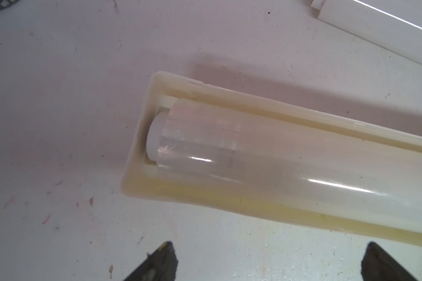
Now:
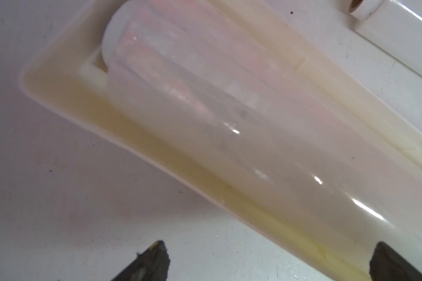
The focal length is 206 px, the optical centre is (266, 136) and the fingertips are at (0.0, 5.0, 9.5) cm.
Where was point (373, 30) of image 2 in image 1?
[330, 15]
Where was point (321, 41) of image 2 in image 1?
[292, 29]
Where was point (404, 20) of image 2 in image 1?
[347, 4]
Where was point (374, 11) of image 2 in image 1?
[324, 1]
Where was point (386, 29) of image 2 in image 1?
[338, 13]
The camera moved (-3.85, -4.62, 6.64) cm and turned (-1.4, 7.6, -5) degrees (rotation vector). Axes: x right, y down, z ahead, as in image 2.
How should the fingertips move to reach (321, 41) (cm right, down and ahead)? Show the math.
In image 1: (292, 29)
Lens distortion: small
Without the rotation = (292, 29) rotated by (1.4, -7.6, 5) degrees = (274, 25)
Disparity in x = 274 − 321 = -47 px
Pixels from centre = 274 − 266 = 8 px
Depth = (focal length × move right − pixels from centre × move ahead) / disparity = (206 × (-3.85) − 8 × 6.64) / (-47) = (-793.1 − 53.12) / (-47) = -846.22 / (-47) = 18.0 cm
Right of the camera ≈ 4.9 cm
Down from the camera ≈ -7.8 cm
Offset = (right, down, depth) − fingertips = (4.9, -7.8, 18.0) − (0.0, 5.0, 9.5) = (4.9, -12.8, 8.5) cm
Is that point where the fingertips would close? no
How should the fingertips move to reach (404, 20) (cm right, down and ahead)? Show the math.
In image 1: (347, 4)
Lens distortion: small
Without the rotation = (347, 4) rotated by (1.4, -7.6, 5) degrees = (329, 9)
Disparity in x = 329 − 404 = -75 px
Pixels from centre = 329 − 266 = 63 px
Depth = (focal length × move right − pixels from centre × move ahead) / disparity = (206 × (-3.85) − 63 × 6.64) / (-75) = (-793.1 − 418.32) / (-75) = -1211.42 / (-75) = 16.2 cm
Right of the camera ≈ 11.0 cm
Down from the camera ≈ -8.7 cm
Offset = (right, down, depth) − fingertips = (11.0, -8.7, 16.2) − (0.0, 5.0, 9.5) = (11.0, -13.7, 6.7) cm
Is that point where the fingertips would close? no
